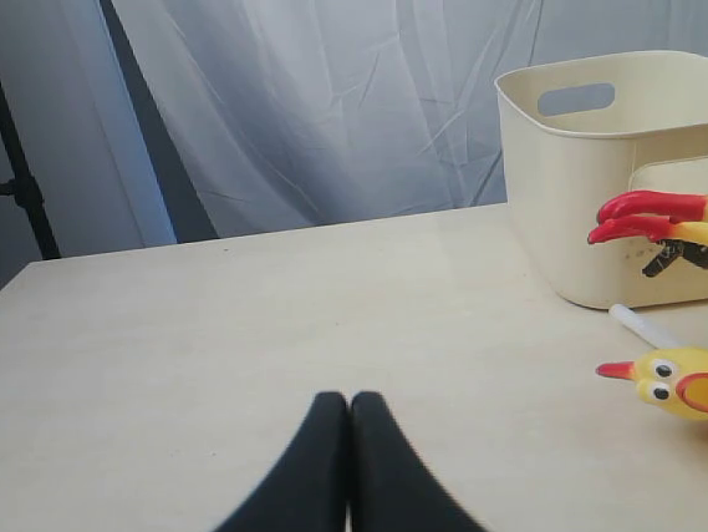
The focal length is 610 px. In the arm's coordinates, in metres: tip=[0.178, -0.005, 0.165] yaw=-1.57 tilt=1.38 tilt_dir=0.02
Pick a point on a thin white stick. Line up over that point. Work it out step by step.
Thin white stick: pixel (653, 335)
Spot straight below the gripper: below the image
Gap right in the image ~ 0.193 m
Gap up in the image ~ 0.263 m
Image right, in the arm's axes = (cos(yaw), sin(yaw)) = (cos(-1.57), sin(-1.57)) = (0.001, -1.000)
Image up, in the arm's axes = (-sin(yaw), cos(yaw)) = (1.000, 0.001)
Move = gap right * image right + gap up * image up = 0.193 * (0.001, -1.000) + 0.263 * (1.000, 0.001) = (0.263, -0.193) m
Target = tip + move = (0.178, -0.005) + (0.263, -0.193) = (0.441, -0.198) m
Distance to move = sqrt(0.263**2 + (-0.193)**2) = 0.326 m
Lined up to begin with (within 0.02 m)? 0.326 >= 0.02, so no
